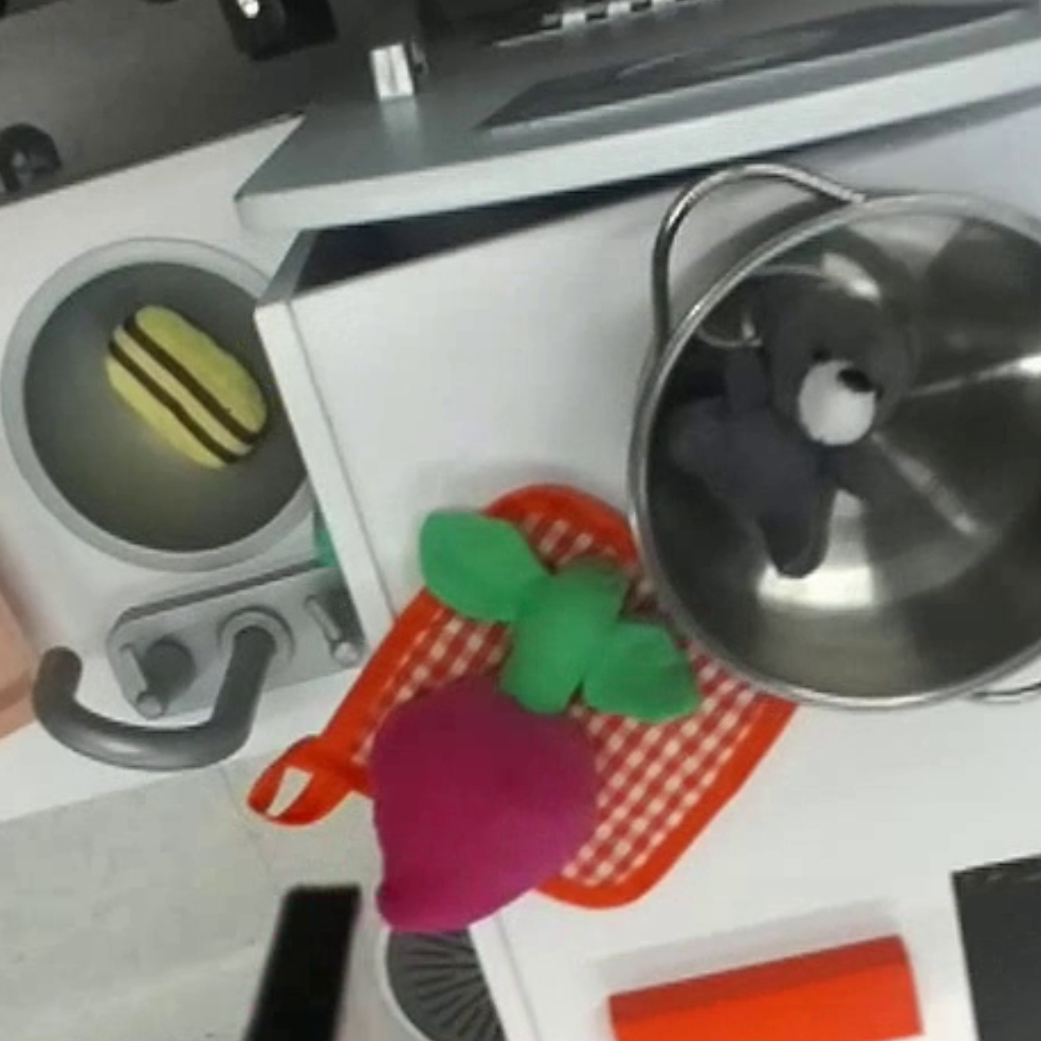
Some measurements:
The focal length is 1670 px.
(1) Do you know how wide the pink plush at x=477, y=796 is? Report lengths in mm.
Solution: About 59 mm.
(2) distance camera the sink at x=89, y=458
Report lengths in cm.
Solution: Close to 82.2 cm.
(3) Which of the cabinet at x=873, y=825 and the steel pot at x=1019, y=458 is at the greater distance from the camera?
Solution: The cabinet, it's more distant.
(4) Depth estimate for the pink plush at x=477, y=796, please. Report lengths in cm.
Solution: It's 42.1 cm away.
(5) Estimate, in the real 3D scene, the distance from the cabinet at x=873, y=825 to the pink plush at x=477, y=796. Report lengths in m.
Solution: Just about 0.127 m.
